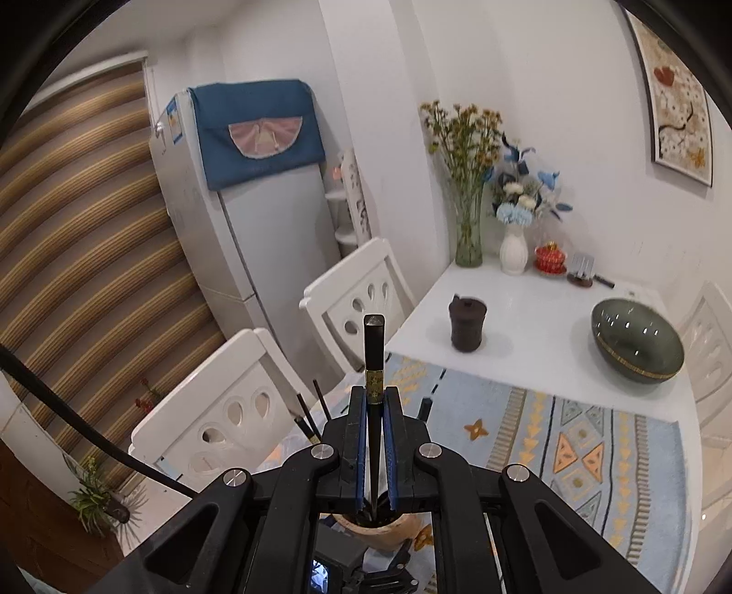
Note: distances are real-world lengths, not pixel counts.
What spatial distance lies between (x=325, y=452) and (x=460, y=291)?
74.7 centimetres

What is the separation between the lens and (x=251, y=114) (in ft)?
2.270

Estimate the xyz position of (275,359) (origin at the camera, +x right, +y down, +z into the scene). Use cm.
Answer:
(-17.9, 6.8, 52.3)

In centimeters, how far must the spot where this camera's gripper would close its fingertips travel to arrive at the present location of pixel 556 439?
40.8

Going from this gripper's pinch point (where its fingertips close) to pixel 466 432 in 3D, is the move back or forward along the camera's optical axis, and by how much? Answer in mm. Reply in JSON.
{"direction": "forward", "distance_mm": 286}

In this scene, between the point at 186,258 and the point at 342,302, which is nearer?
the point at 342,302

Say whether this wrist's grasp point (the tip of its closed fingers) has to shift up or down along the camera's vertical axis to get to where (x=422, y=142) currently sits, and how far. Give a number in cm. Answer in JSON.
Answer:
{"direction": "up", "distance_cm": 52.7}

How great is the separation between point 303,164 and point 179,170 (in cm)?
48.1

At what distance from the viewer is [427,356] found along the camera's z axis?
0.580m

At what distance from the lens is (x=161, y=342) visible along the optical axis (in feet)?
3.884

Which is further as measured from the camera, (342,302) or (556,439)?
(342,302)

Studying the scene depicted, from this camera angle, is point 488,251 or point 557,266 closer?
point 557,266

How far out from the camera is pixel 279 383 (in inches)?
21.08

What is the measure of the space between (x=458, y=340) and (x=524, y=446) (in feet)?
0.851

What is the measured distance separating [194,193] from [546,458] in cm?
112.4

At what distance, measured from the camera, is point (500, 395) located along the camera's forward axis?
1.507 ft

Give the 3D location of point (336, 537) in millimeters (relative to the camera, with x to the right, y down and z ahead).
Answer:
(-25, 177, 183)

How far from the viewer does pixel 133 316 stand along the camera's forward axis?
40.73 inches

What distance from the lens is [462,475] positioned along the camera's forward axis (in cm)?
6.5

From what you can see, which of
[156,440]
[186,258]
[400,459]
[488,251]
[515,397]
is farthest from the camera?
[186,258]

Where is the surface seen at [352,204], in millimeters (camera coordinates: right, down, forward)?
(-48, -385, 843)

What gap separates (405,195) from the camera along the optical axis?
767 millimetres

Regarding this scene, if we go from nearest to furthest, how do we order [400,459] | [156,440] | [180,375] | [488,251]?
1. [400,459]
2. [156,440]
3. [488,251]
4. [180,375]

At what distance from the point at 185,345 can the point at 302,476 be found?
1.585m

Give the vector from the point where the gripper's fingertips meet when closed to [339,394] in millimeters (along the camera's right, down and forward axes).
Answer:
(-54, 98, 397)

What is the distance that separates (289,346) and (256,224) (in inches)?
20.12

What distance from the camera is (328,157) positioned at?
1.019 meters
